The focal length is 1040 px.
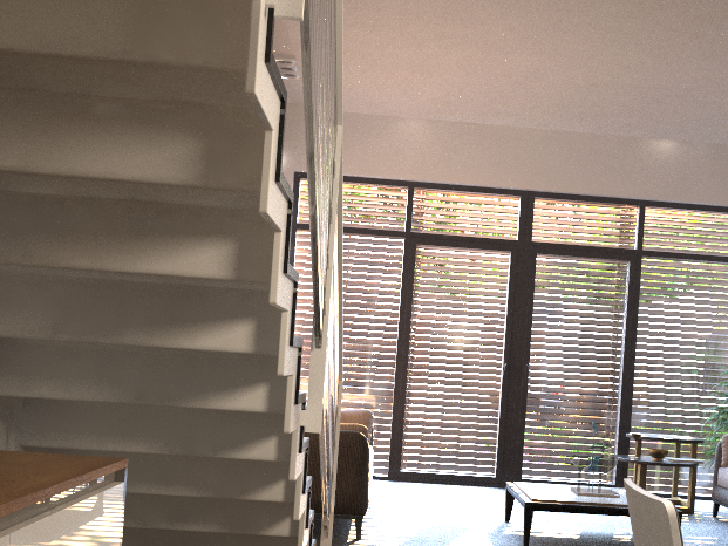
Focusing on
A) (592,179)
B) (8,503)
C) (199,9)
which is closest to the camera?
(8,503)

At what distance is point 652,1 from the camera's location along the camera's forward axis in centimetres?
628

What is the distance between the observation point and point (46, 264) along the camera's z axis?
2509mm

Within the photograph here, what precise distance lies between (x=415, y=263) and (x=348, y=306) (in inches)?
30.6

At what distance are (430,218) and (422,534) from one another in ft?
13.4

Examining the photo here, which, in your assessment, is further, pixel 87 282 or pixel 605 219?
pixel 605 219

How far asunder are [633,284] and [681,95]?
7.82ft

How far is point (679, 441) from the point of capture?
903 cm

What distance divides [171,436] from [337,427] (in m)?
1.52

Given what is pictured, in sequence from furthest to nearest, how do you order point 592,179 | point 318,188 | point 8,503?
point 592,179 > point 318,188 > point 8,503

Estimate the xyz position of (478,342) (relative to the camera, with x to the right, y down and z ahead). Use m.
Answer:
(1.12, 0.68, 10.09)

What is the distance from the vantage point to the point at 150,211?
2.51 meters

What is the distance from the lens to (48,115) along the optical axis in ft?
7.34

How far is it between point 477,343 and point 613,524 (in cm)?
272

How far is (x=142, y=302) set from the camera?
9.16 feet

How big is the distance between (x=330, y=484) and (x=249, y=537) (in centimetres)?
48

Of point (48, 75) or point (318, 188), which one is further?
point (318, 188)

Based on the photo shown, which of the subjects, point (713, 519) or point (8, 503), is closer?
point (8, 503)

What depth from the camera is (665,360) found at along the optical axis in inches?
395

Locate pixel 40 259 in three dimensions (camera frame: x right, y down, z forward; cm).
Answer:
(-75, -3, 251)

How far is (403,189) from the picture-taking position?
33.6 ft

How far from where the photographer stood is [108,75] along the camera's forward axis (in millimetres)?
2057

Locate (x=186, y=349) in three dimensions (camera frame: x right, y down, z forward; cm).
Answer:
(-46, 20, 278)
